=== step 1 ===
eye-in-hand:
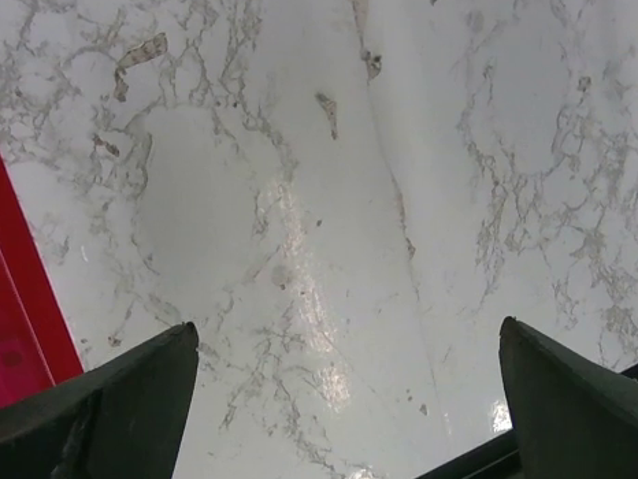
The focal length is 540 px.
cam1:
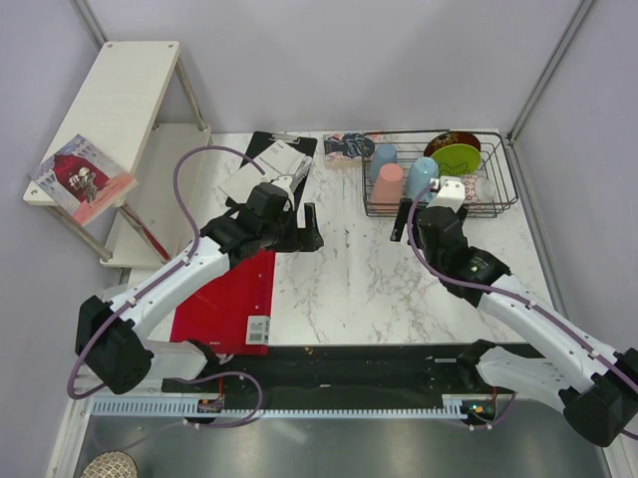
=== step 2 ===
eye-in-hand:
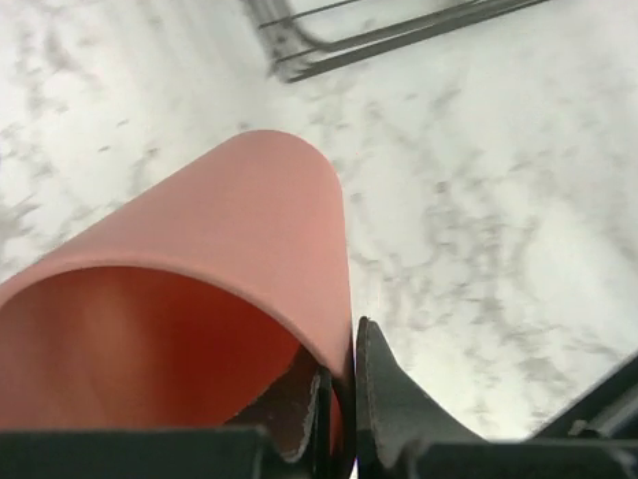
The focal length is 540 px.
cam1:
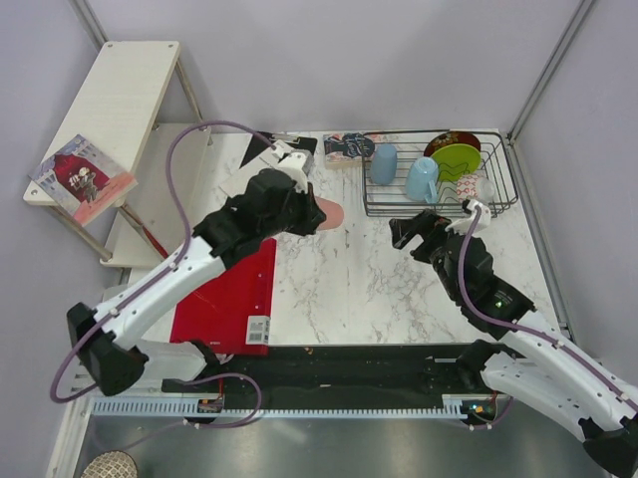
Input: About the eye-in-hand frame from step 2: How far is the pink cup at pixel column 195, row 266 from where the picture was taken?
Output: 99 mm or so.
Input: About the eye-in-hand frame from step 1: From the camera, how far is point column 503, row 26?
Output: It's about 335 mm away.
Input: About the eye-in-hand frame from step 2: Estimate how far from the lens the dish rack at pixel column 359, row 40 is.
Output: The dish rack at pixel column 359, row 40 sits about 456 mm away.
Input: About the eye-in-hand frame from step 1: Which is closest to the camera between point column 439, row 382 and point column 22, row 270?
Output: Point column 22, row 270, by the look of it.
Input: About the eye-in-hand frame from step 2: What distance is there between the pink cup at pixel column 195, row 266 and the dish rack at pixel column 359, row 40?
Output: Roughly 401 mm.
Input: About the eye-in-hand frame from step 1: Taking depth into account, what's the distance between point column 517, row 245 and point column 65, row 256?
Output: The distance is about 276 mm.
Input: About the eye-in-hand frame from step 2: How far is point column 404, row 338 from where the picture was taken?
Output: 426 mm.
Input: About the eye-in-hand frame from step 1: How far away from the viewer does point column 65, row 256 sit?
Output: I'd say 271 mm.
